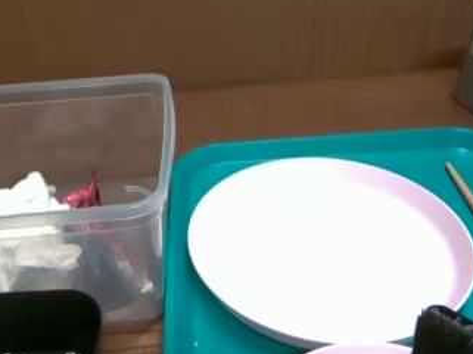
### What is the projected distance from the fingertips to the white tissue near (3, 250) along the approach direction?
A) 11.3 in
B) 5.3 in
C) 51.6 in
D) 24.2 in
B

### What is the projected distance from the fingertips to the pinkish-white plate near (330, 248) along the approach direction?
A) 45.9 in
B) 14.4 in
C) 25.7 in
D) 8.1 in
D

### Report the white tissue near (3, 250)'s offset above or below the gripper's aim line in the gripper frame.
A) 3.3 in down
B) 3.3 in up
A

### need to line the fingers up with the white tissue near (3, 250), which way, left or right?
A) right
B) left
B

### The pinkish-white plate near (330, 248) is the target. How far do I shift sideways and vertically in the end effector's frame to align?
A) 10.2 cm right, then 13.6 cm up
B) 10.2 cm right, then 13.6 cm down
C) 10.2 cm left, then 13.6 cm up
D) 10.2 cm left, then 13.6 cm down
B

